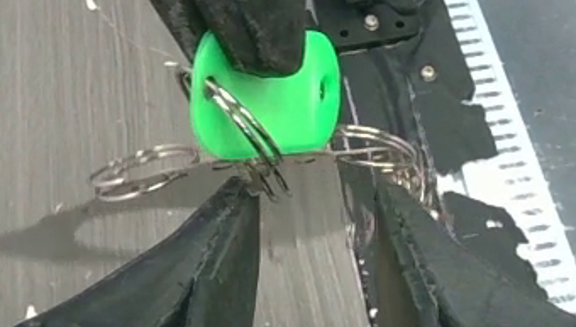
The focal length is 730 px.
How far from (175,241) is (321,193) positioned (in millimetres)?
356

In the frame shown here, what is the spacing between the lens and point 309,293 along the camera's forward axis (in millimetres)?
437

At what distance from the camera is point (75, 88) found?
1.662ft

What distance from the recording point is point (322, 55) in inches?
5.20

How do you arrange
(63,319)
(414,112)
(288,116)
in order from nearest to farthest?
(63,319), (288,116), (414,112)

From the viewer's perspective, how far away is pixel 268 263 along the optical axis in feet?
1.462

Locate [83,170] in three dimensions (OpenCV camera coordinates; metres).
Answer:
(-0.130, 0.004, 0.479)

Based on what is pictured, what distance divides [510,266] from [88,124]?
11.21 inches

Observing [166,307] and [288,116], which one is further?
[288,116]

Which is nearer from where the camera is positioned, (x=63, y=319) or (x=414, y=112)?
(x=63, y=319)

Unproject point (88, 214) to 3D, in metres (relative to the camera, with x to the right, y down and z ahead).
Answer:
(-0.123, 0.031, 0.465)

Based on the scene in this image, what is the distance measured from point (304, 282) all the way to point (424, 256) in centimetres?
34.5

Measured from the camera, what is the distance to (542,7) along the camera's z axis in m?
0.518

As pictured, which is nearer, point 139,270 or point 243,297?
point 139,270

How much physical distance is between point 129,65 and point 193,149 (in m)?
0.085

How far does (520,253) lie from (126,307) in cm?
39.0

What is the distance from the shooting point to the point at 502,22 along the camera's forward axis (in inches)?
20.23

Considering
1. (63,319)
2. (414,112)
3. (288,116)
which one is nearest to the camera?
(63,319)

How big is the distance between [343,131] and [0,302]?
9.00 inches

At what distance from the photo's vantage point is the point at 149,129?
49.0cm

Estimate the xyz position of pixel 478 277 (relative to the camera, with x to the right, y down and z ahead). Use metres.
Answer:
(0.024, 0.014, 0.093)

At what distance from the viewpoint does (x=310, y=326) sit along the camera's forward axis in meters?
0.428

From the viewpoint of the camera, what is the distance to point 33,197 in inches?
18.60
